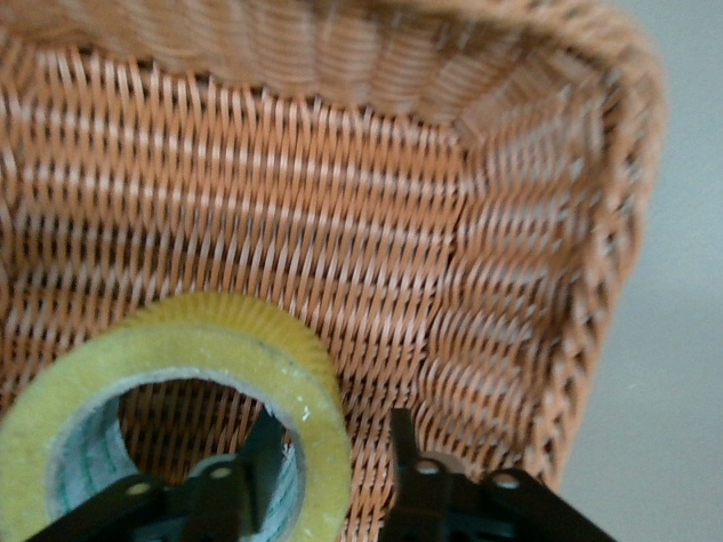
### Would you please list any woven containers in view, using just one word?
Basket

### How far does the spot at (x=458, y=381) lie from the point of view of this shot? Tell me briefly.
The depth is 0.17 metres.

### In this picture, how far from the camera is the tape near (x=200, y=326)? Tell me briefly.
0.13 metres, roughly.

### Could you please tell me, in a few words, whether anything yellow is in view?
Yes, there is.

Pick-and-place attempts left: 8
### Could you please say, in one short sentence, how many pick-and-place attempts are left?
There are 8 attempts left.

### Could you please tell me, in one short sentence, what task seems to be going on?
The gripper seems to be picking up a roll of tape from a basket or placing it there.

